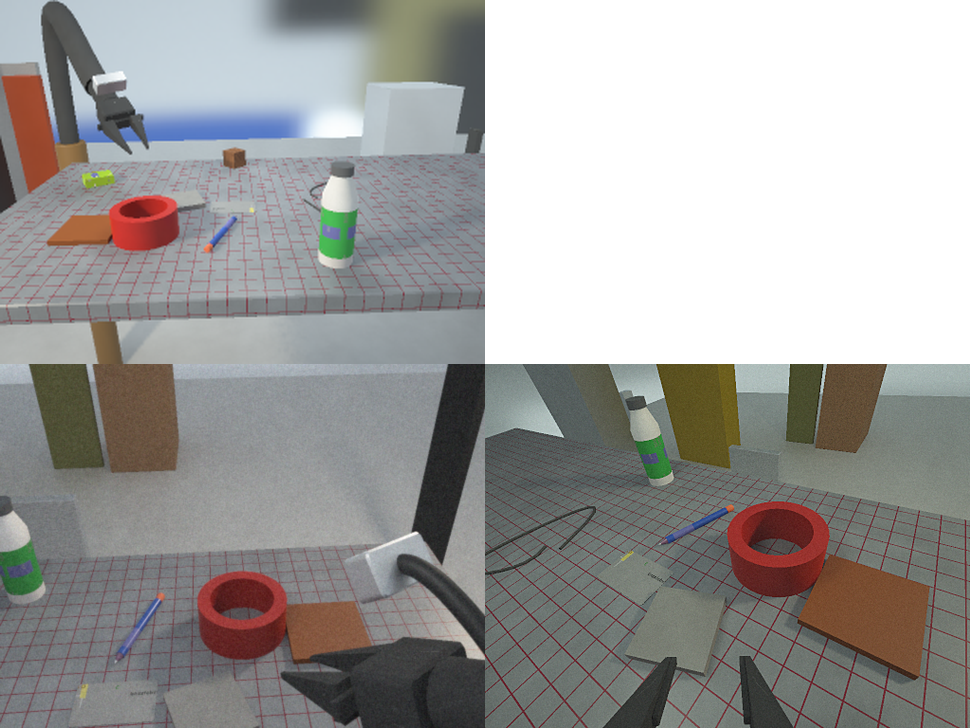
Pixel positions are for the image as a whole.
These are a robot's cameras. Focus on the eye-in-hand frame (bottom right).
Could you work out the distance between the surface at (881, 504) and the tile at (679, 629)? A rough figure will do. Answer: 32 centimetres
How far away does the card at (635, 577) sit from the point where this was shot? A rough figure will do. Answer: 29 centimetres
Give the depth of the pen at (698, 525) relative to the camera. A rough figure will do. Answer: 34 centimetres
